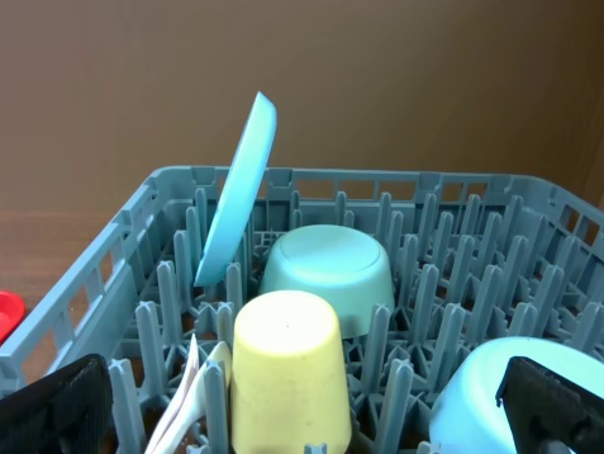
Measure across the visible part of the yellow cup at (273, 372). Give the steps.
Real span ≈ 6.2 cm
Edges: (232, 372), (345, 372)
Span in pixels = 345 - 232 = 113 px
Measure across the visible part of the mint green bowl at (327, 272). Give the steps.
Real span ≈ 11.2 cm
Edges: (275, 242), (393, 307)
Span in pixels = √((393 - 275)² + (307 - 242)²) = 135 px
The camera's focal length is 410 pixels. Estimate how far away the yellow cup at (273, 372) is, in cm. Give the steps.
Depth = focal length · real span / span in pixels = 410 · 6.2 / 113 = 22.5 cm
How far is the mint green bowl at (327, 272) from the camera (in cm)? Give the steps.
Depth = focal length · real span / span in pixels = 410 · 11.2 / 135 = 34.0 cm
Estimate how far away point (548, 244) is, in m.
0.49
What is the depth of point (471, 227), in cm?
51.6
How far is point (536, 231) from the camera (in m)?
0.50
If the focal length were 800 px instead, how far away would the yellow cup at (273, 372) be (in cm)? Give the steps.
Depth = focal length · real span / span in pixels = 800 · 6.2 / 113 = 43.9 cm
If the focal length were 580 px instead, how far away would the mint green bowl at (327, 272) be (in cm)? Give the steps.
Depth = focal length · real span / span in pixels = 580 · 11.2 / 135 = 48.1 cm
